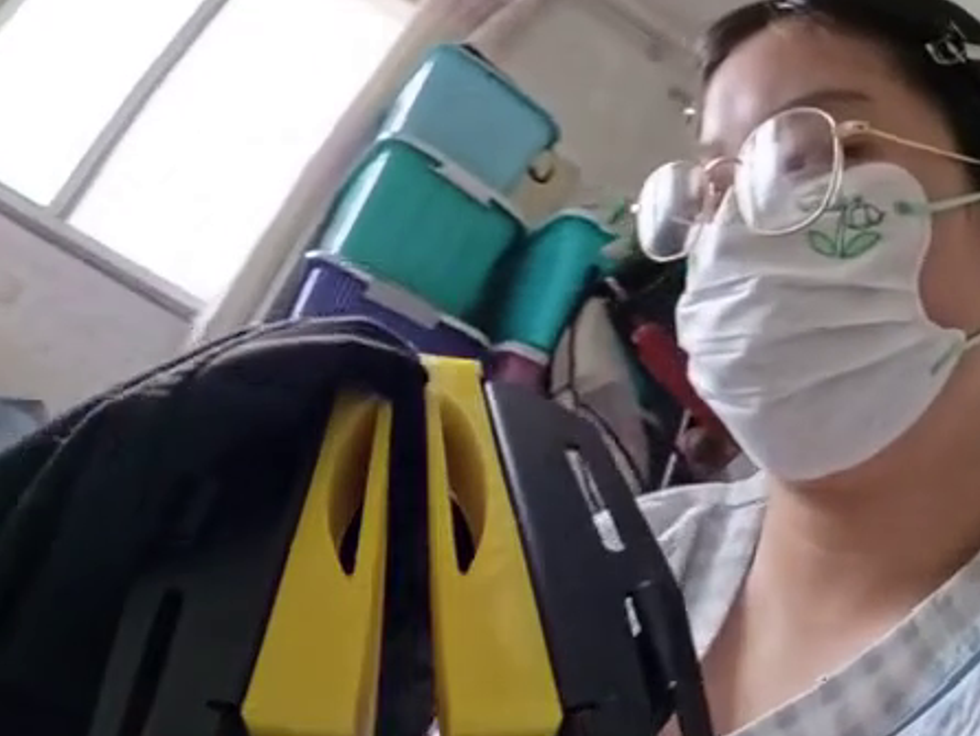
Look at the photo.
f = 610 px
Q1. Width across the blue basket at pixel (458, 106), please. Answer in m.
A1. Close to 0.33 meters.

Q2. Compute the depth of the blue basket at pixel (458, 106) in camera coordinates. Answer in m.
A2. About 1.34 meters.

